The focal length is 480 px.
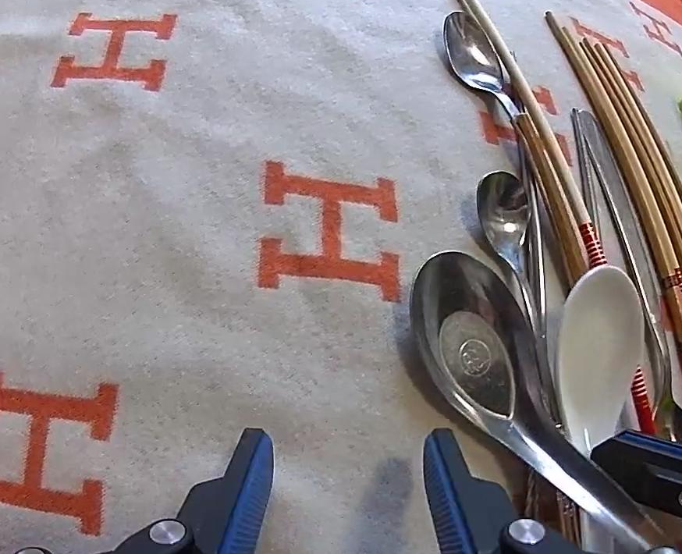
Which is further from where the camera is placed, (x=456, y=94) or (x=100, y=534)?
(x=456, y=94)

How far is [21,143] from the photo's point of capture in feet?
0.460

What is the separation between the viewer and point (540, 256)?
0.560 ft

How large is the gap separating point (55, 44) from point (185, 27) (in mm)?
56

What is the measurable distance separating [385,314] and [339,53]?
0.109m

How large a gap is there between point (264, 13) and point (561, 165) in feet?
0.458

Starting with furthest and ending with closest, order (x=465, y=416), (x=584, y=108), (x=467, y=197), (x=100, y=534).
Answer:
(x=584, y=108), (x=467, y=197), (x=465, y=416), (x=100, y=534)

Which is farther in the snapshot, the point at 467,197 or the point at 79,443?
the point at 467,197

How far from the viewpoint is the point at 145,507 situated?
115 millimetres

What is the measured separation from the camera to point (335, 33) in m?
0.186

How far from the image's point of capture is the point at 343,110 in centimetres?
17.3

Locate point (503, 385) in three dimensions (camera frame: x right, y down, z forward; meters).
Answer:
(0.053, 0.035, 0.146)

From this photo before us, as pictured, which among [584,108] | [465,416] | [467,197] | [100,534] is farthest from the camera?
[584,108]

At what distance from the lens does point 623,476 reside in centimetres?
13.0

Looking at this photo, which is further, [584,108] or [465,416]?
[584,108]

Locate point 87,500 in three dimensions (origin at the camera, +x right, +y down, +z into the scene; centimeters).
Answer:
(-7.2, 6.2, 11.2)

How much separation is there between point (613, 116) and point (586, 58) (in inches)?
1.60

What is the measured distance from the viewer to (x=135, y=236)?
0.459 ft

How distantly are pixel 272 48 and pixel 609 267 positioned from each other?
0.151m

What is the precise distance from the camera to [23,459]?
4.34 inches

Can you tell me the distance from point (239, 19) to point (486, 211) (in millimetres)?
127

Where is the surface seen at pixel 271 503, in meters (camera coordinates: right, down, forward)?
(-0.020, 0.064, 0.124)

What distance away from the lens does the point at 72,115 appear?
0.148m
